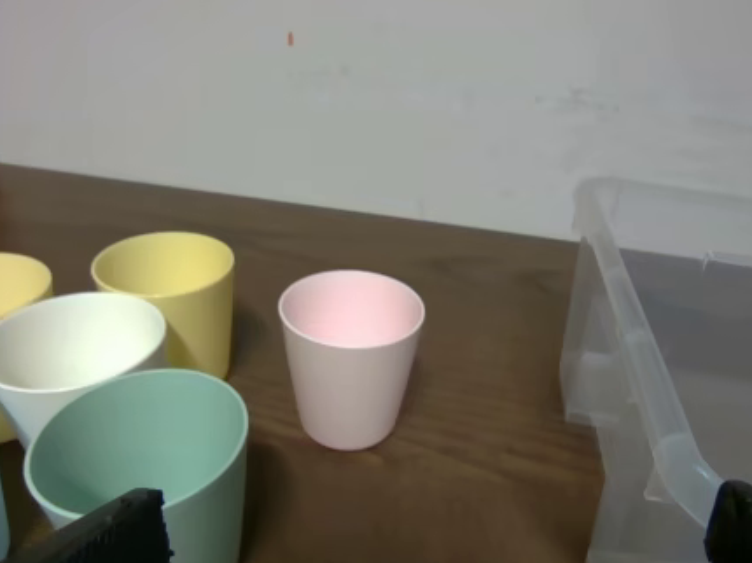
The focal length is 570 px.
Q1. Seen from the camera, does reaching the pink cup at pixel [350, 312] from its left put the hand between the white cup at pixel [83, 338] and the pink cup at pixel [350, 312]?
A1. yes

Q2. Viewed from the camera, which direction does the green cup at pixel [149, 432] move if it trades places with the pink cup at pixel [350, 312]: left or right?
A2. right

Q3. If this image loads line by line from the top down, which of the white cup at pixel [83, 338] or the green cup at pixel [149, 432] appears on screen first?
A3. the white cup

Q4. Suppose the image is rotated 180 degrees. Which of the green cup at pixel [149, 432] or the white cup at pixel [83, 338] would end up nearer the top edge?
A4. the green cup

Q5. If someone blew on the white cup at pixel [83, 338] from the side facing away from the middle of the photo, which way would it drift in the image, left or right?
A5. right

